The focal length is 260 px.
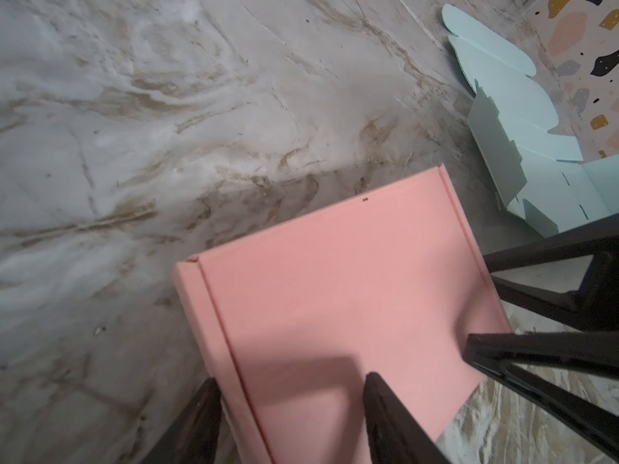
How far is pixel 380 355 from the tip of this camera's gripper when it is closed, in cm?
3.9

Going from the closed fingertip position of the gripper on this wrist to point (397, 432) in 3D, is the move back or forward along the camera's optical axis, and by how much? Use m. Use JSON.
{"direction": "back", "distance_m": 0.024}

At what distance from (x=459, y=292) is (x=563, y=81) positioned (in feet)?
2.165

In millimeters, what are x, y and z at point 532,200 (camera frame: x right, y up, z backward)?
(247, 32, -310)

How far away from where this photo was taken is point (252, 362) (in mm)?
80

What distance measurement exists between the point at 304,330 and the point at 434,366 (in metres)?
0.068

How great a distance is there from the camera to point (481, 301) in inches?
5.83

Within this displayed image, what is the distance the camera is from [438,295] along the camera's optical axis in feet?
0.433

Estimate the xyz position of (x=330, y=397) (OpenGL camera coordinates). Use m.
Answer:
(0.007, -0.054, -0.090)

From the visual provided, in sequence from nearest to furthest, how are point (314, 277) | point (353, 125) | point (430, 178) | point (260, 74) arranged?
1. point (314, 277)
2. point (430, 178)
3. point (260, 74)
4. point (353, 125)

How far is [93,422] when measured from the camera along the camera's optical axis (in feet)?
0.297

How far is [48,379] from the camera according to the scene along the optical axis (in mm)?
89

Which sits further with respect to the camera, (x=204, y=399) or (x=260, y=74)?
(x=260, y=74)

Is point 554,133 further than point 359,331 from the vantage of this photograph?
Yes

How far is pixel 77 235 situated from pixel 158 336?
0.054 m

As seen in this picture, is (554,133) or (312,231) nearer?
(312,231)

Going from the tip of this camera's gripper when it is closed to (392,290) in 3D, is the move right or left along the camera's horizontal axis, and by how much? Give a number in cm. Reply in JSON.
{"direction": "right", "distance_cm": 4.4}

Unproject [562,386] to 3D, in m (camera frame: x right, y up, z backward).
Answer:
(0.213, -0.122, -0.230)

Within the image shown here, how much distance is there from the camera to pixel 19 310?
91 mm

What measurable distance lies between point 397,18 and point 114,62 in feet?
0.945

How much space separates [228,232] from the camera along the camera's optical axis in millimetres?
138

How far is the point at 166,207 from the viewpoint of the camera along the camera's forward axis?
0.128m

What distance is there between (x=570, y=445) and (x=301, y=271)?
27.6 cm

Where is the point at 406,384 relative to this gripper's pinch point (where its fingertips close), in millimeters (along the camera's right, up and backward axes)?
(47, -4, -17)

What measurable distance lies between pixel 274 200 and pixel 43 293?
112 mm

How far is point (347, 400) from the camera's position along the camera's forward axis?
0.093 metres

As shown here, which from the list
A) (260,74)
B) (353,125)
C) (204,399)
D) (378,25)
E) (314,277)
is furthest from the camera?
(378,25)
